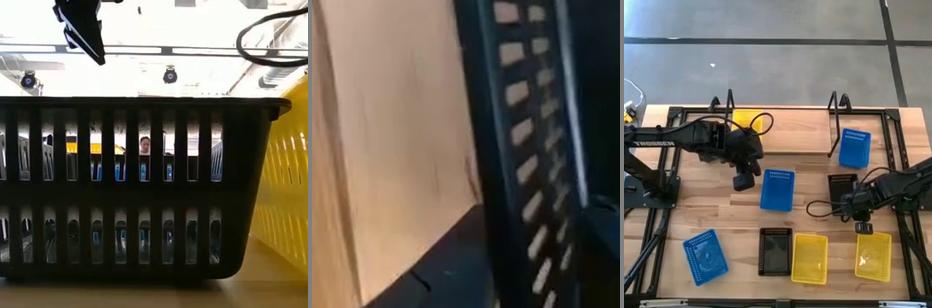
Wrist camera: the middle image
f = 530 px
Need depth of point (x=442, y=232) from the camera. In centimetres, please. It's 14.9 cm away.
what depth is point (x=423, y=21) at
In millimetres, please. Roughly 135 mm.
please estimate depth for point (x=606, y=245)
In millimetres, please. That's 85 mm.
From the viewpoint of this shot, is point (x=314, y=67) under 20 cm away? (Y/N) Y
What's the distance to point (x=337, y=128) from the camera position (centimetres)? That's 14.6 cm.
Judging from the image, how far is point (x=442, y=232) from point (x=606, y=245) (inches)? About 2.8 in, straight-line.
